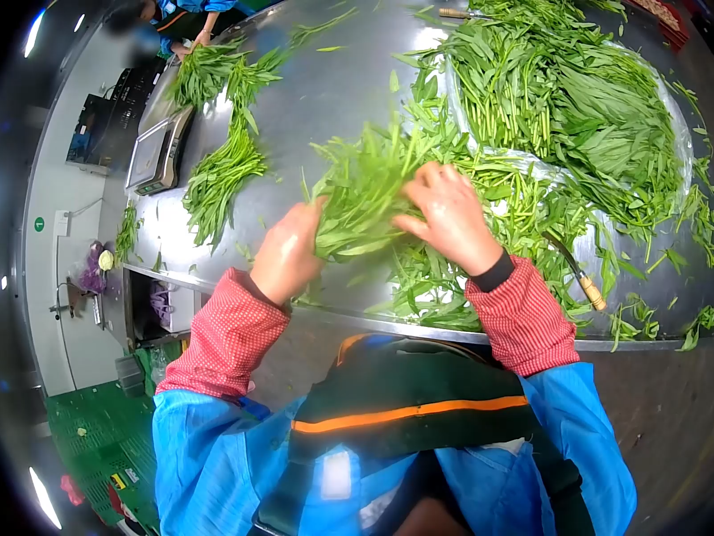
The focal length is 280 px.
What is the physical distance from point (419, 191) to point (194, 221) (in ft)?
2.442

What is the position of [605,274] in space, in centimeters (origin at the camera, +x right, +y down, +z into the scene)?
(47.4, 1.4, 36.5)

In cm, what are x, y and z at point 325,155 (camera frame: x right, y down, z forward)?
(-4.9, -16.8, 38.8)

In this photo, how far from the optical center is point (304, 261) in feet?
1.054

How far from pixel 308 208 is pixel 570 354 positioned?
1.236ft

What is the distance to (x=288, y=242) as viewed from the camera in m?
0.309

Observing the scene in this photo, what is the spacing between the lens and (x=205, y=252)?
777 millimetres

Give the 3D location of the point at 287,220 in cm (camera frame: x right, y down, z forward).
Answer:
(-8.4, -5.6, 32.0)

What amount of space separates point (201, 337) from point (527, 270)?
15.49 inches

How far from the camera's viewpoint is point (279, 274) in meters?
0.307

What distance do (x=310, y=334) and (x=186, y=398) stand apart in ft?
4.424

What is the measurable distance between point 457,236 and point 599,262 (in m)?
0.359

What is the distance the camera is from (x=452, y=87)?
443mm

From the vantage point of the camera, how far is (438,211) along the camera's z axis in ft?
0.984

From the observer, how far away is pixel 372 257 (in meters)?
0.556

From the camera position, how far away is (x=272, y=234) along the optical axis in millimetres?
318

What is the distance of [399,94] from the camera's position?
0.528 metres
